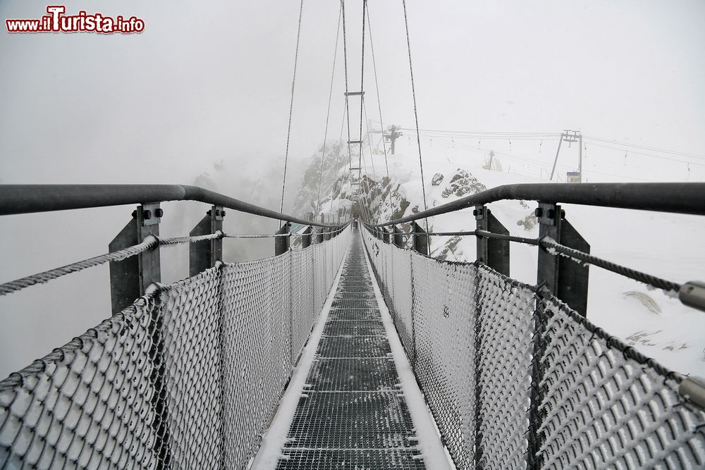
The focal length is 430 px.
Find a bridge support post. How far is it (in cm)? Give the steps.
Location: (560, 266)
Edge pixels: (547, 203), (582, 315)
Apparent size = √((582 - 547)² + (315 - 203)²) = 117 px
True size ≈ 36.0 cm
Depth = focal length × true size / apparent size = 430 × 36.0 / 117 = 132.3 cm
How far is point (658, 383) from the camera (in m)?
1.25
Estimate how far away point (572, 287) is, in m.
1.32
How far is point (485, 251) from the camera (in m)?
1.44
